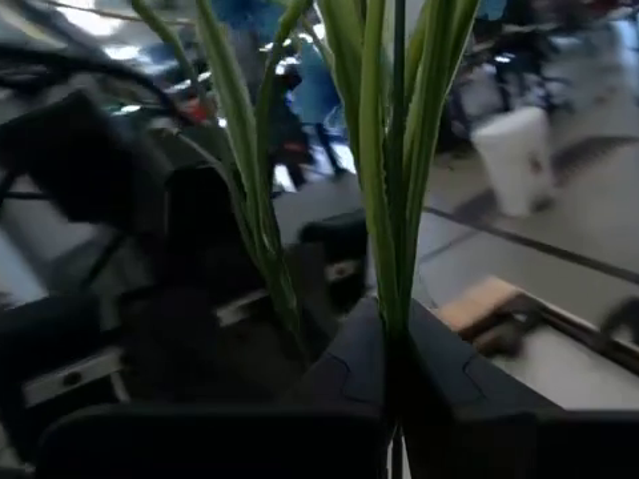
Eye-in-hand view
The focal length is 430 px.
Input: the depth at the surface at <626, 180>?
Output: 263 cm
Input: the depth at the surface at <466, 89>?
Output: 461 cm
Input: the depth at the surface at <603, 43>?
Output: 428 cm
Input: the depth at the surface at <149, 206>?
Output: 21 cm
